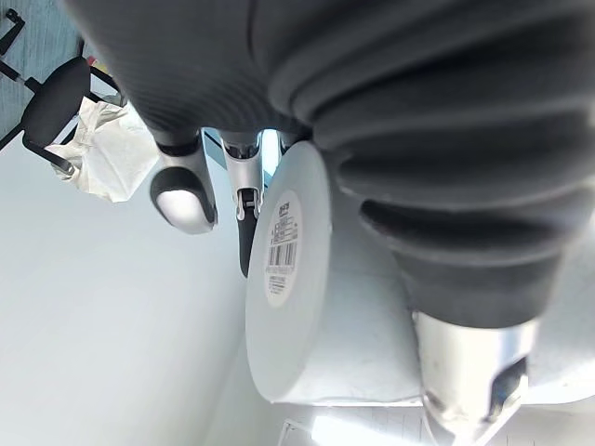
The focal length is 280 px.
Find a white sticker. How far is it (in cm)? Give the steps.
Location: (282, 257)
Endpoints: (275, 307), (291, 191)
Size in pixels = √((291 − 275)² + (307 − 191)²) = 117 px
True size ≈ 3.9 cm
Distance = focal length × true size ÷ size in pixels = 280 × 3.9 ÷ 117 = 9.3 cm
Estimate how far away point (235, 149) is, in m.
0.141
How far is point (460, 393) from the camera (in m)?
0.068
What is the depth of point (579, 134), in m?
0.044
